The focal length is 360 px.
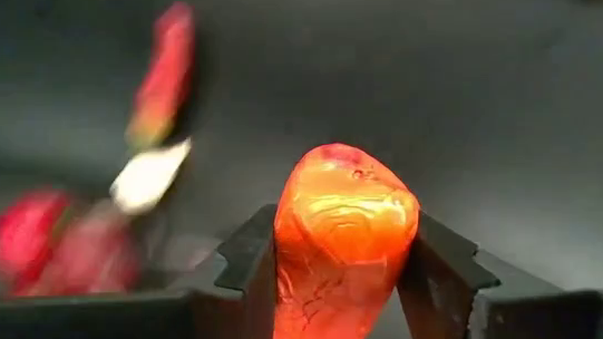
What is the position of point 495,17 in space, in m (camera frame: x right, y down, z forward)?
(0.170, -0.133, 0.307)

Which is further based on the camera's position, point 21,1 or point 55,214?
point 21,1

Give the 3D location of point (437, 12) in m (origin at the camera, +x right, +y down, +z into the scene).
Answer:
(0.123, -0.141, 0.319)

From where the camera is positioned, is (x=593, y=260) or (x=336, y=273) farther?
(x=593, y=260)

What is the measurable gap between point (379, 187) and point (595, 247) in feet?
0.985

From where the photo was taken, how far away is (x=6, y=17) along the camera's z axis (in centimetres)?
44.1

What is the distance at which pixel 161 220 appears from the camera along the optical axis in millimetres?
375

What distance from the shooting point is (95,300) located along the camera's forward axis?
0.036 metres

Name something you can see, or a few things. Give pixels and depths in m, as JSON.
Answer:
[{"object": "orange-red chili", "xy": [341, 235], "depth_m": 0.081}]

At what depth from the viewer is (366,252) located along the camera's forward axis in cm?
8.2

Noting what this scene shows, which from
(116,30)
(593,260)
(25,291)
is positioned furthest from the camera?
(116,30)

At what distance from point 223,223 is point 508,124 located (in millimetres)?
275

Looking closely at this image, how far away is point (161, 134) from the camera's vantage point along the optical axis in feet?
1.158

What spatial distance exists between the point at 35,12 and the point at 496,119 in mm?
520

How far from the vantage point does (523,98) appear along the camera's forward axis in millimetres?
301

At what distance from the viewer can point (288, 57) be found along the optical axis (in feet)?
1.148

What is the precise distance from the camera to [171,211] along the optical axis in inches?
14.69

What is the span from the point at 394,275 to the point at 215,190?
295mm
